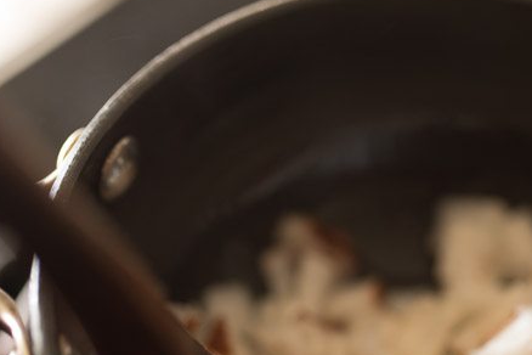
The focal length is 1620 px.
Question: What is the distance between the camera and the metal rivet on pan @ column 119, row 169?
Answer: Roughly 30 cm

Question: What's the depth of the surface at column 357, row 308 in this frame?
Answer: Roughly 35 cm

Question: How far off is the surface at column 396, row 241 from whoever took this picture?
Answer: Roughly 36 cm

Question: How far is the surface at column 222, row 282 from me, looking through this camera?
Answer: Roughly 35 cm

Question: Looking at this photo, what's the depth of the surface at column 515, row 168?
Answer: Roughly 35 cm

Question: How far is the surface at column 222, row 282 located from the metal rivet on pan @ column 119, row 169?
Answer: Roughly 5 cm

